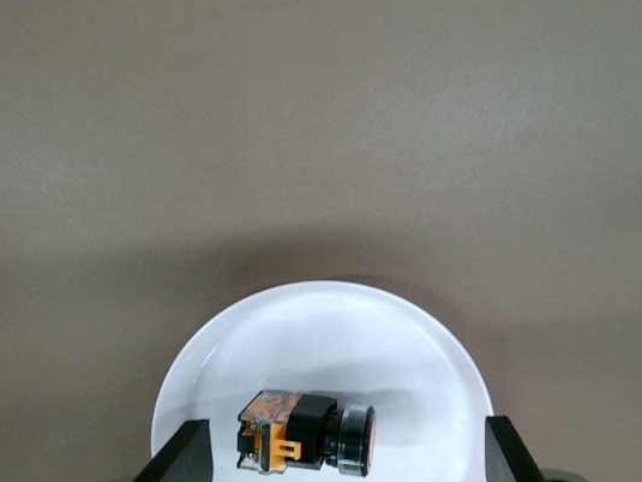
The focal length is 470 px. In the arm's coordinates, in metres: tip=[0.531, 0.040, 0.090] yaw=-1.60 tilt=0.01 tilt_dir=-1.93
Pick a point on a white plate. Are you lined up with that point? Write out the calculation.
White plate: pixel (349, 341)
Spot straight below the gripper: (355, 344)
Error right in the image ≈ -0.003 m
Error up in the image ≈ 0.002 m
Image right, in the arm's axes = (cos(yaw), sin(yaw)) = (cos(-1.60), sin(-1.60)) = (-0.029, -1.000)
Image up, in the arm's axes = (-sin(yaw), cos(yaw)) = (1.000, -0.029)
Move = error right · image right + error up · image up = -0.003 · (-0.029, -1.000) + 0.002 · (1.000, -0.029) = (0.002, 0.003) m
New position = tip + move = (0.531, 0.040) + (0.002, 0.003) = (0.533, 0.043) m
Distance to move = √(0.002² + 0.003²) = 0.004 m
Lined up (within 0.02 m)? 0.004 < 0.02, so yes
